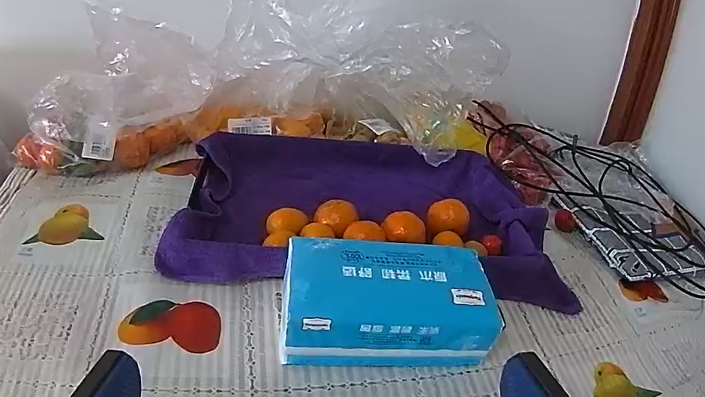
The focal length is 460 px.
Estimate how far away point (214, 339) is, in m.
0.339
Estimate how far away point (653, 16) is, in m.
0.579
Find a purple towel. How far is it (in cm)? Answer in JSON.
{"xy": [255, 175], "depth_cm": 52.3}
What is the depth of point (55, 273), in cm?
37.1
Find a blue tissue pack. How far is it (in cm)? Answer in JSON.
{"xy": [359, 303], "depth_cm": 30.6}
